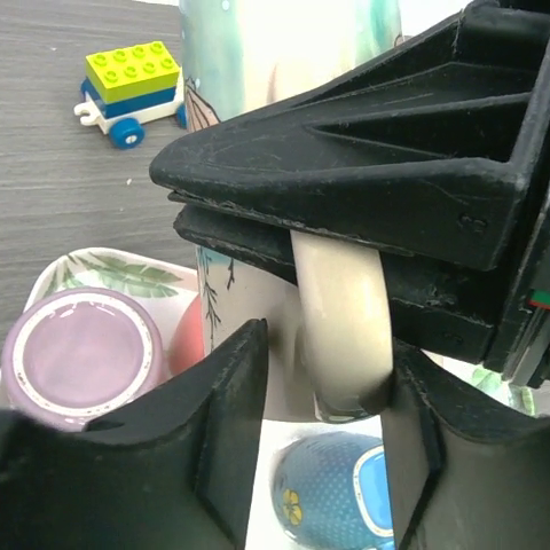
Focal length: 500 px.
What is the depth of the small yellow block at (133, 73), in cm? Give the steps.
True size: about 3.8 cm
Edges: (128, 48), (138, 95)
Size in pixels = sqrt((138 - 128)^2 + (95 - 48)^2) = 48 px
Distance = focal length * true size / size in pixels = 500 * 3.8 / 48 = 39.6 cm
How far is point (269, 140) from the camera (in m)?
0.11
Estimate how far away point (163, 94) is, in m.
0.42
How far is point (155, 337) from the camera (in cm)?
29.1
